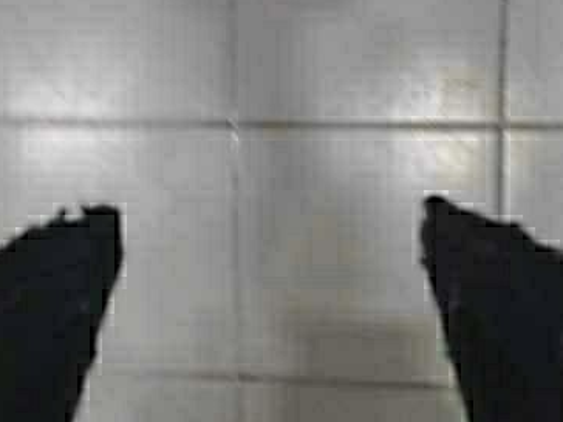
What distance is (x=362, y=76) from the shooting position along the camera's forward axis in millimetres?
1045

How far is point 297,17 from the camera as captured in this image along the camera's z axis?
1.04m

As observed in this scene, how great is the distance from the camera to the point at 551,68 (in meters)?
0.99

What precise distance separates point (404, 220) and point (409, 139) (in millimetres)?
86

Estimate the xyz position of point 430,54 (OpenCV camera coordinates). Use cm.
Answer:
(15.4, -16.1, 103.0)

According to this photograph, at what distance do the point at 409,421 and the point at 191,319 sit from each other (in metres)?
0.26

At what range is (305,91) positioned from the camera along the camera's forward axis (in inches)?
41.60

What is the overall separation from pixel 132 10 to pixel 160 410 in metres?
0.45

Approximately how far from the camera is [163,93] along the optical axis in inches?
42.52

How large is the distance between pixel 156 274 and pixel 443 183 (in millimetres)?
329

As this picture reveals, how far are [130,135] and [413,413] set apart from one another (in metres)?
0.43

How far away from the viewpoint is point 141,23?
107.2cm

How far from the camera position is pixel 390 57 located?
1.04 m

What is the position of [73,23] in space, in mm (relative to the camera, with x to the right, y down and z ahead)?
(-224, -202, 1081)

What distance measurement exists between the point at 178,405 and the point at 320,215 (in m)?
0.27

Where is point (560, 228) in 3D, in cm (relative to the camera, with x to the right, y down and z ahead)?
(28.4, 1.7, 101.8)

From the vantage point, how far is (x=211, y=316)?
1115mm

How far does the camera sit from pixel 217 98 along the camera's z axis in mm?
1072
